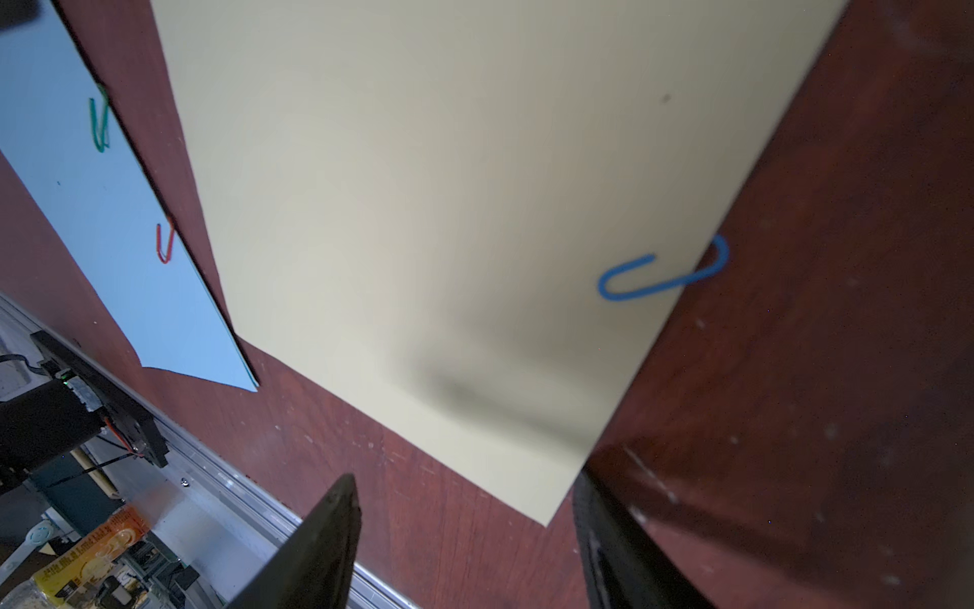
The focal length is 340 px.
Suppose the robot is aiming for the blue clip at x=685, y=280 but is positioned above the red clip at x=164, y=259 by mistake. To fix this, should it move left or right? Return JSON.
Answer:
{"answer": "right"}
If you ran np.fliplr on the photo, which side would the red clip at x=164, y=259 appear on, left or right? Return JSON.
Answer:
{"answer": "right"}
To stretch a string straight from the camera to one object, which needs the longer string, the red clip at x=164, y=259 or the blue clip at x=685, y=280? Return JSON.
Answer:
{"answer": "the red clip"}
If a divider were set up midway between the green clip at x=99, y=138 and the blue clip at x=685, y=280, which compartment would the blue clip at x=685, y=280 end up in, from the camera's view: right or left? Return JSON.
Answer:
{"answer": "right"}
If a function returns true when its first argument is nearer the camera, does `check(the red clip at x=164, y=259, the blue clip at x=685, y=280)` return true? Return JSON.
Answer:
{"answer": "no"}
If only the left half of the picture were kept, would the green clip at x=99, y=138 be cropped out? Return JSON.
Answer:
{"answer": "no"}
